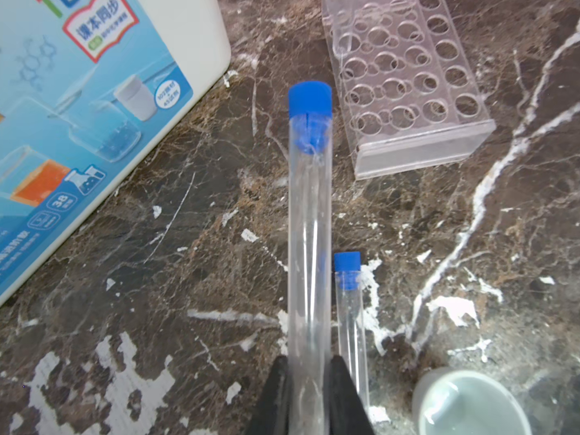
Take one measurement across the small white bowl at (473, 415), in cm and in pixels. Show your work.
Actual size ≈ 4.6 cm
Edges: (412, 414), (525, 414)
Apparent size = 525 - 412 = 113 px
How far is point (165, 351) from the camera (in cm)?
16.8
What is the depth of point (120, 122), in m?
0.161
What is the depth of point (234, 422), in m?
0.155
